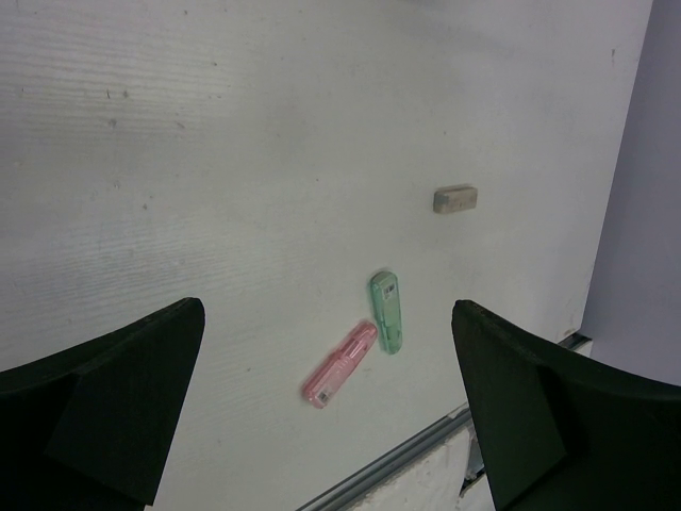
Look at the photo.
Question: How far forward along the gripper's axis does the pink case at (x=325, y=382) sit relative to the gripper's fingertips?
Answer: 0.057 metres.

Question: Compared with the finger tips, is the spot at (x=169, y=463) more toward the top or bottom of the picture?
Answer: Bottom.

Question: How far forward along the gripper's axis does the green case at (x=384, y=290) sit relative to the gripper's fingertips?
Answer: 0.127 metres.

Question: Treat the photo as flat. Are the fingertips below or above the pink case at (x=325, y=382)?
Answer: Above.

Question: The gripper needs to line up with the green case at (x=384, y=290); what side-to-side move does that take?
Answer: Right by 0.042 metres.

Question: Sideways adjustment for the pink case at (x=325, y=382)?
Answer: Left by 0.009 metres.

